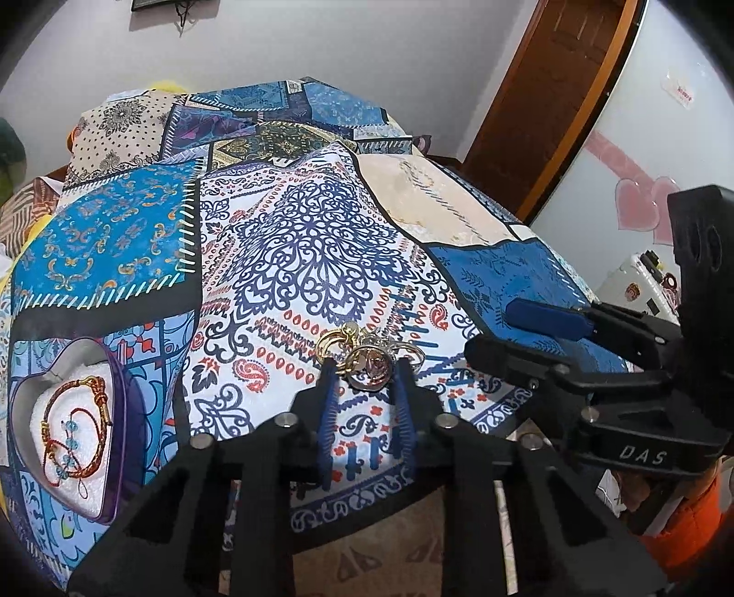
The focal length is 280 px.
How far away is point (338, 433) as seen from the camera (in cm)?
10.6

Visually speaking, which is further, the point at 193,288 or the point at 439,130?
the point at 439,130

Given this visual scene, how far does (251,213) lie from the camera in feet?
0.68

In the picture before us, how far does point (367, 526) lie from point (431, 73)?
197.8 cm

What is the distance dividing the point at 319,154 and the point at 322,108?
45.1 cm

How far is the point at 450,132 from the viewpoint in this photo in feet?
6.00

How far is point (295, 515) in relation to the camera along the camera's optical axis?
75mm

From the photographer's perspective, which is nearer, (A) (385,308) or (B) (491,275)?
(A) (385,308)

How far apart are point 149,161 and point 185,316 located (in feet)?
1.30

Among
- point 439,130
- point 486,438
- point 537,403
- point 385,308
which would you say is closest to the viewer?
point 486,438

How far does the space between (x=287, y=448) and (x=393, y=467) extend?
0.05 m

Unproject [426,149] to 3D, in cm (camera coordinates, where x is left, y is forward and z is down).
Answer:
(-35.6, 152.0, -89.1)

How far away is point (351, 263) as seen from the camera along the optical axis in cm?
16.7

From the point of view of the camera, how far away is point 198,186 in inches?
8.92

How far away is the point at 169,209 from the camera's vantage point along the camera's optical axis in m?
0.20

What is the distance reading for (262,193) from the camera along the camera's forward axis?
24.0cm

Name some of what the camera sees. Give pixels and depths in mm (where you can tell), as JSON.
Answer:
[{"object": "heart-shaped tin", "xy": [68, 432]}, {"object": "patchwork-print bedspread", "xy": [321, 239], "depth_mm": 169}]

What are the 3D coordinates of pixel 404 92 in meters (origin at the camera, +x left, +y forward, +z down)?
(-0.227, 1.400, -1.259)
